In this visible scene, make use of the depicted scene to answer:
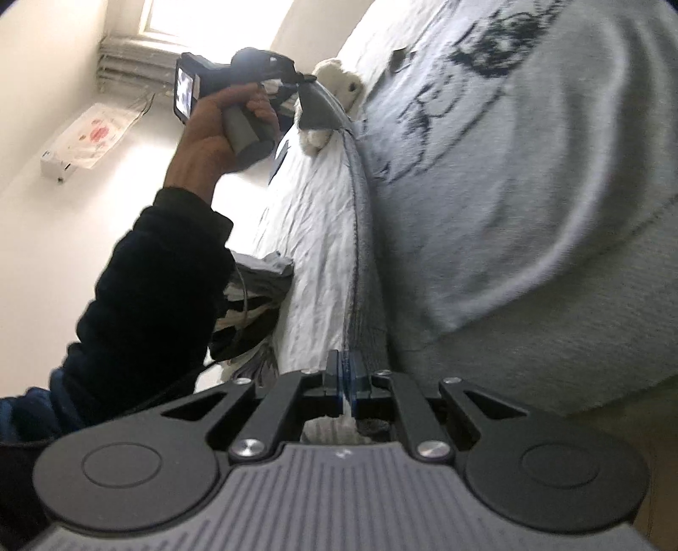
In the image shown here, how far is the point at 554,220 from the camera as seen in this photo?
0.397 feet

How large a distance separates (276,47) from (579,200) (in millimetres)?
2669

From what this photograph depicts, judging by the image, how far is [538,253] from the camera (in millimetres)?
127

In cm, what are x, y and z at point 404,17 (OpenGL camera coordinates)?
(12.6, 54.9, -46.8)

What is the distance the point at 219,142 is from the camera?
0.872ft

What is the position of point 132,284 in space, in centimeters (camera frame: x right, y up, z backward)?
(-17.4, -0.1, -21.9)

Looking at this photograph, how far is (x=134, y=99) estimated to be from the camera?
78.09 inches

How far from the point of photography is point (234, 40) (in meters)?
1.97

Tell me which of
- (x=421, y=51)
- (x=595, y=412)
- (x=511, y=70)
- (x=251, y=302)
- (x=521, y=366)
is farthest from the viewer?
(x=251, y=302)

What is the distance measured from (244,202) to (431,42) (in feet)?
6.87

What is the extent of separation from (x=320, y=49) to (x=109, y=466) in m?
2.65

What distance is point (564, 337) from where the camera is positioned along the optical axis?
105 mm

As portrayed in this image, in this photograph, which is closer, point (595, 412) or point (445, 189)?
point (595, 412)

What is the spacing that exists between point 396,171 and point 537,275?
199mm

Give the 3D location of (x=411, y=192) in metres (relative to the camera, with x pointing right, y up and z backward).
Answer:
(0.057, 0.076, -0.252)

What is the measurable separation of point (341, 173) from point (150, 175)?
80.85 inches

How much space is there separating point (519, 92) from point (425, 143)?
0.11 metres

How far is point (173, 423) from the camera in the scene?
0.06 meters

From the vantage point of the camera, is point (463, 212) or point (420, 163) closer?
point (463, 212)

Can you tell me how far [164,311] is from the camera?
0.23 m

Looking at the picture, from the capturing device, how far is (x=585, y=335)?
9.6cm

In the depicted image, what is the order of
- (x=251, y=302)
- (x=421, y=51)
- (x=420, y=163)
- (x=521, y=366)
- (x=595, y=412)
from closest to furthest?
(x=595, y=412), (x=521, y=366), (x=420, y=163), (x=421, y=51), (x=251, y=302)

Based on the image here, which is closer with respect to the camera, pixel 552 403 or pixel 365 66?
pixel 552 403
